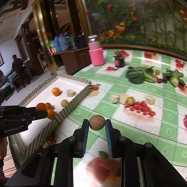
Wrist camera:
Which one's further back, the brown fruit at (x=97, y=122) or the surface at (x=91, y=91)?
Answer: The surface at (x=91, y=91).
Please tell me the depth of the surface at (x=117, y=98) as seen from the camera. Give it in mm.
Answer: 245 millimeters.
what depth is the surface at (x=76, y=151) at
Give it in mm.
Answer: 64 millimeters.
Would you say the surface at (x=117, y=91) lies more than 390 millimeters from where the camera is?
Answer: Nope.
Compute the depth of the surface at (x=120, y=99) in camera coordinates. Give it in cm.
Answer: 24.4 centimeters.
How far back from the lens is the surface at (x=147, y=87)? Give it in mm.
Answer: 285 millimeters.
